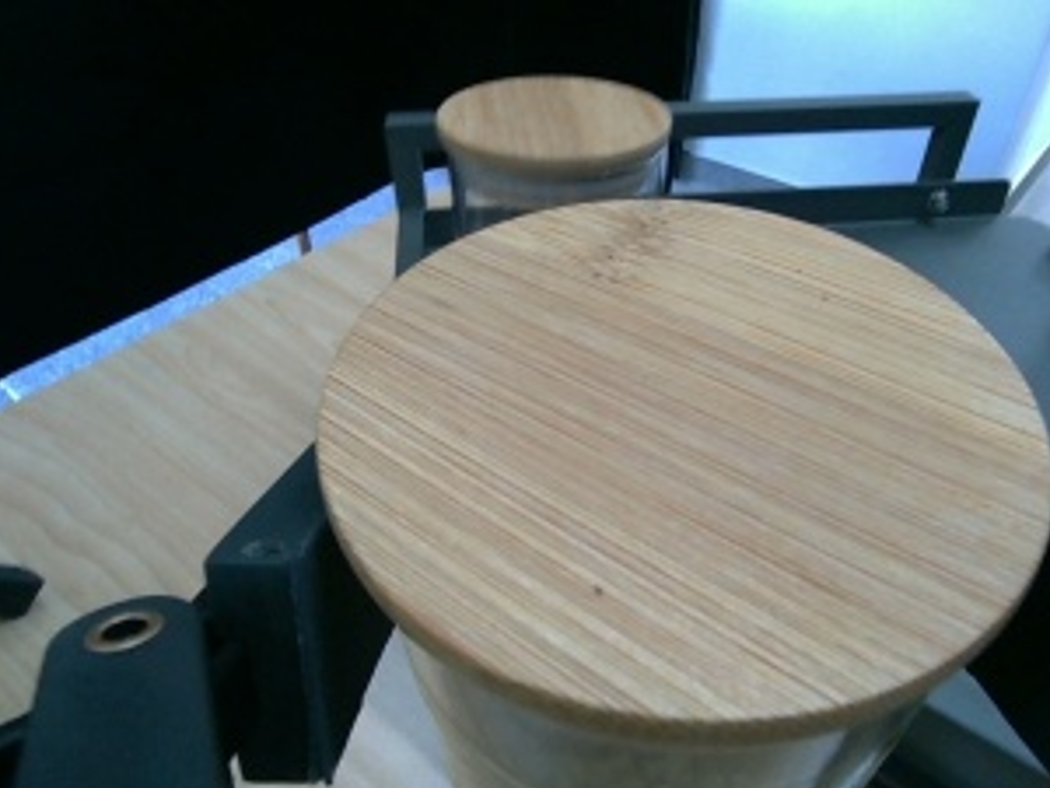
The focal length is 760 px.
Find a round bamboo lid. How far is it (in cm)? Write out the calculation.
Position in the image: (687, 467)
Edge pixels: (324, 414), (1047, 526)
Apparent size = √((1047 − 324)² + (526 − 414)²) = 732 px
Actual size ≈ 5.4 cm
Depth = focal length × actual size / apparent size = 760 × 5.4 / 732 = 5.6 cm
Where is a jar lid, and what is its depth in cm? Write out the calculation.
Position in the image: (547, 127)
Edge pixels: (439, 127), (670, 127)
Apparent size = 670 − 439 = 231 px
Actual size ≈ 6.3 cm
Depth = focal length × actual size / apparent size = 760 × 6.3 / 231 = 20.7 cm
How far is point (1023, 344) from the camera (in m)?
0.283
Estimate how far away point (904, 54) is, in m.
1.510
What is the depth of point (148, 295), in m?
1.092
